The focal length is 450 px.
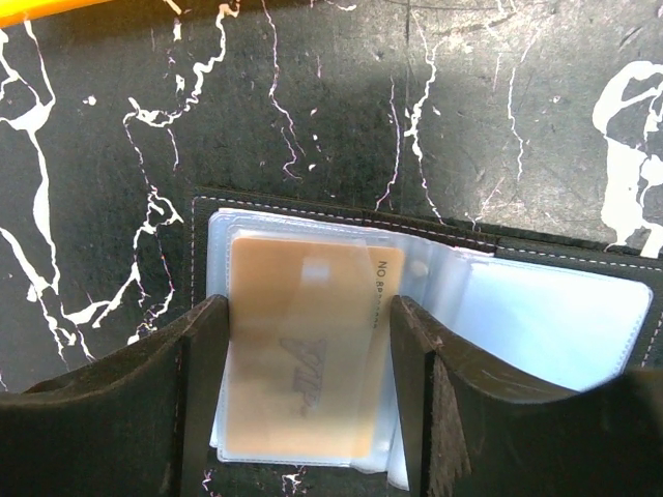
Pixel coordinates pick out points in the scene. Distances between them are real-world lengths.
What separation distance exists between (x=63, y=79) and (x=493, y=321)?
15.9 centimetres

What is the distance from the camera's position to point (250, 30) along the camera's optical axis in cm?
13.2

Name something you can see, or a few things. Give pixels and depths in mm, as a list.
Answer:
- open card holder (566,311): 139 mm
- tan credit card (303,280): 143 mm
- worktop (47,125): 151 mm

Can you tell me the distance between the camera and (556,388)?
0.07 metres

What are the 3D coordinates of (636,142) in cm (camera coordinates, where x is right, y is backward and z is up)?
(8.7, -12.7, 3.0)

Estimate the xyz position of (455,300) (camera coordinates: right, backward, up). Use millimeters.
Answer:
(39, -141, -16)

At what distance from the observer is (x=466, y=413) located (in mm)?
68

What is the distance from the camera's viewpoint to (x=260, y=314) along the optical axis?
14.7 centimetres

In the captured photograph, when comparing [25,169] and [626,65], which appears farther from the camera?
[25,169]

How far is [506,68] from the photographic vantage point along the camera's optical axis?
0.13m

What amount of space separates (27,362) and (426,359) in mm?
179

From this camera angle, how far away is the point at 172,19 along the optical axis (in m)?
0.13

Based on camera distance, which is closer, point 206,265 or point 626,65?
point 626,65

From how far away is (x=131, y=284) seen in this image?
0.17m

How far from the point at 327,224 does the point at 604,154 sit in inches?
3.29

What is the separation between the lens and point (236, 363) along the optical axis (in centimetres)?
15.3

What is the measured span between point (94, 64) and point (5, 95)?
3.6 cm
